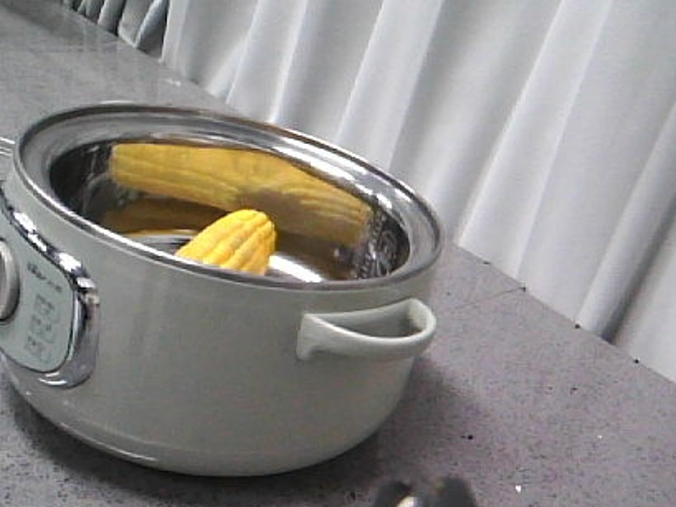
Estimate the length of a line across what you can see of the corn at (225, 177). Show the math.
True span ≈ 16.1 cm
Endpoints: (116, 146), (370, 220)
Apparent span = √((370 - 116)² + (220 - 146)²) = 265 px
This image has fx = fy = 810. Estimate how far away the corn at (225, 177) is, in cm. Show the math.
Depth = focal length × true span / apparent span = 810 × 16.1 / 265 = 49.2 cm
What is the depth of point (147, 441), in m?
0.394
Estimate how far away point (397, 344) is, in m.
0.383
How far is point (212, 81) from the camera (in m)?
1.020
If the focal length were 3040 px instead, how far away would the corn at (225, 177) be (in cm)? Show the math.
Depth = focal length × true span / apparent span = 3040 × 16.1 / 265 = 184.7 cm
